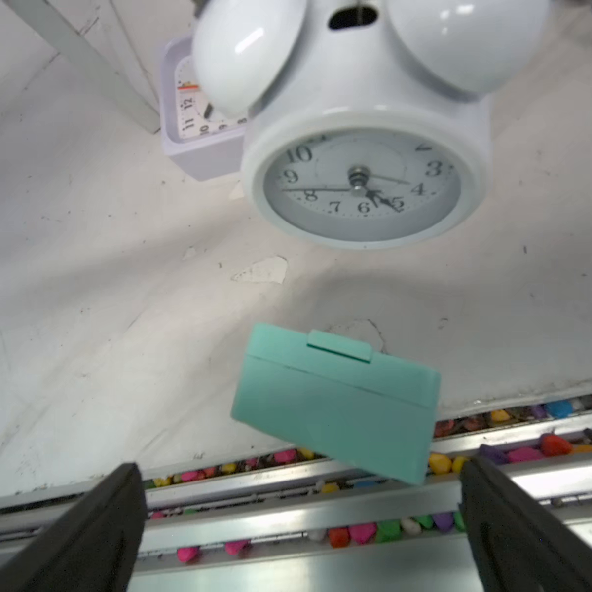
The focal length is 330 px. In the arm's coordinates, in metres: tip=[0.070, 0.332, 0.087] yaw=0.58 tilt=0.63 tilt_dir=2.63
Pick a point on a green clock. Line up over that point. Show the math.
Green clock: at (336, 405)
Going straight down, the gripper lands at: (316, 459)
Error right in the picture: about 0.006 m
Error up in the picture: about 0.016 m
Picture right, in the arm's axes = (cos(yaw), sin(yaw)) = (cos(0.58), sin(0.58)) = (0.836, 0.548)
Picture up, in the arm's axes = (-sin(yaw), cos(yaw)) = (-0.548, 0.836)
Move = error right * picture right + error up * picture up = 0.006 * (0.836, 0.548) + 0.016 * (-0.548, 0.836) = (-0.004, 0.017) m
New position = tip + move = (0.070, 0.332) + (-0.004, 0.017) = (0.066, 0.349) m
Distance to move = sqrt((-0.004)^2 + 0.017^2) = 0.017 m
Lined up already (within 0.02 m)? 0.017 < 0.02, so yes
